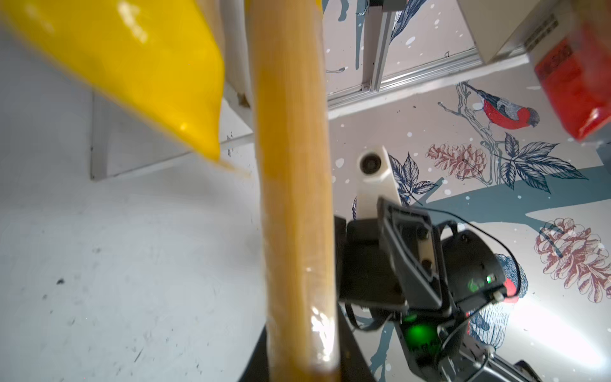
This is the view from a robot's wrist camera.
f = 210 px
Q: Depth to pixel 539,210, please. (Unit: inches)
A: 24.1 in
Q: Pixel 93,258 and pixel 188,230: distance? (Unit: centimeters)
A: 11.3 cm
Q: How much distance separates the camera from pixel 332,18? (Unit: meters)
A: 0.536 m
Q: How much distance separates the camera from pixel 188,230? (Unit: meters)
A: 0.288 m
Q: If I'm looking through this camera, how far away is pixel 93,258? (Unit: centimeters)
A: 17.6 cm
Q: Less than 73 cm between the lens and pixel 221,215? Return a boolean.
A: True
